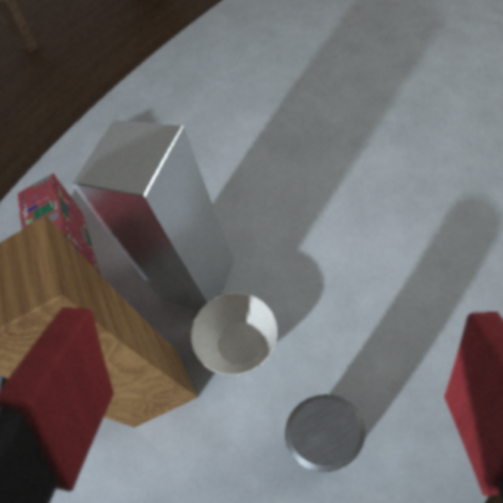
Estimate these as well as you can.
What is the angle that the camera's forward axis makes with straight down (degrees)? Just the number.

31

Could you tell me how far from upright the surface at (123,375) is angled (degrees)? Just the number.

0

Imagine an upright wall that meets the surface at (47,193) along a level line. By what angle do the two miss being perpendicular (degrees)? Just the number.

1

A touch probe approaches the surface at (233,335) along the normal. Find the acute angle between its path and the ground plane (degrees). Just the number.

90

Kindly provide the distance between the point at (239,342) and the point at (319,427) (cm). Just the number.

18

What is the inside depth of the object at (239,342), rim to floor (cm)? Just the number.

3

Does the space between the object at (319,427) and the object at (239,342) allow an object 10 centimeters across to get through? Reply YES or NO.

NO

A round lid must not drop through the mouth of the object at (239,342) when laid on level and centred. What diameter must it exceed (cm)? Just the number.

8

